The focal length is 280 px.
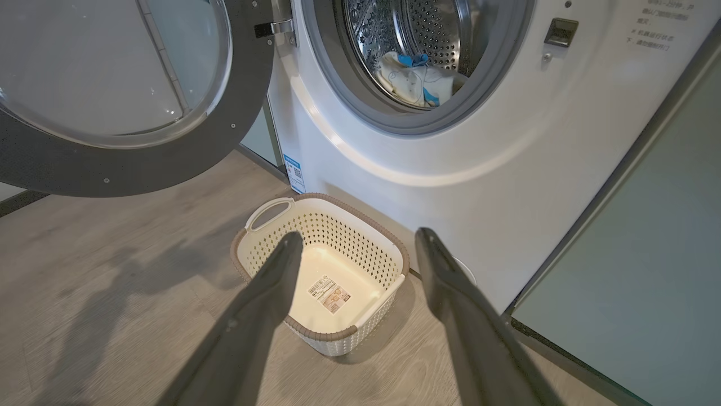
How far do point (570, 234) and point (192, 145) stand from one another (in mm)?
558

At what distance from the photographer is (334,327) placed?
1.667 feet

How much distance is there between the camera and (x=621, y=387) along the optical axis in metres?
0.386

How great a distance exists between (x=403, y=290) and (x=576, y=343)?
11.36 inches

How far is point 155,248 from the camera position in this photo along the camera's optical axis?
0.670 meters

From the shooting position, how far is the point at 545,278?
36.2cm

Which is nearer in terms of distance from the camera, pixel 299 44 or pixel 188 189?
pixel 299 44

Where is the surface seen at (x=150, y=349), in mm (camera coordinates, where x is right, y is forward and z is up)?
(-378, 485, -266)

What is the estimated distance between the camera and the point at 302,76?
496 millimetres

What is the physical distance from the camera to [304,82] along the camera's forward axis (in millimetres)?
499

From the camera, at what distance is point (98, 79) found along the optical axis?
81.7 cm

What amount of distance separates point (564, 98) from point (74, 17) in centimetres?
116.3

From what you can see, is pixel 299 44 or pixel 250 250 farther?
pixel 250 250

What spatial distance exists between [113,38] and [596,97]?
1171mm

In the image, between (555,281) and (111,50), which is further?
(111,50)

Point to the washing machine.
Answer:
(450, 186)

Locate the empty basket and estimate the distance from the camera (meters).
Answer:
[388,248], 0.498 meters

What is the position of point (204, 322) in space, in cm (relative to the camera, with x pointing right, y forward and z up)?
(-29.7, 52.5, -23.0)

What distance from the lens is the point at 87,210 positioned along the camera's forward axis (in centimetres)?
78.6
